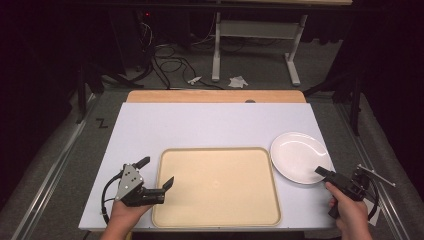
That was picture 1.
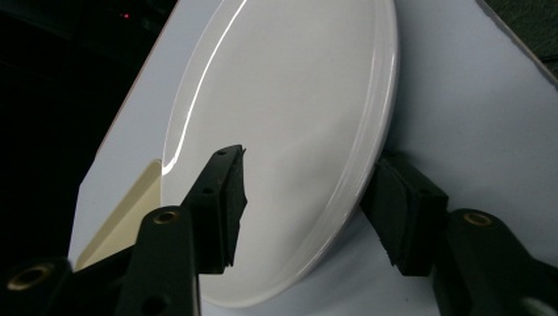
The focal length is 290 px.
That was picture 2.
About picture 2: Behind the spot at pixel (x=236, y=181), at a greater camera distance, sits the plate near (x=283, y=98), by 2.6 inches.
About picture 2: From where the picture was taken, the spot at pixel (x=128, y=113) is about 18.1 inches away.
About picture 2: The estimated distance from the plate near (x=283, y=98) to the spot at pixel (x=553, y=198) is 4.5 inches.
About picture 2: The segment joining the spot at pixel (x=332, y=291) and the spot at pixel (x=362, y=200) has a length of 1.8 inches.
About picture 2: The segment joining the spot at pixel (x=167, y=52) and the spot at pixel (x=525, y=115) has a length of 14.8 inches.
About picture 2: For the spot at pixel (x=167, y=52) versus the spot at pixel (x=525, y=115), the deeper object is the spot at pixel (x=167, y=52).
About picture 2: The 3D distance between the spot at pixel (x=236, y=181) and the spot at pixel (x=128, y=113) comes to 17.5 inches.
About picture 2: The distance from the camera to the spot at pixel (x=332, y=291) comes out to 4.4 inches.
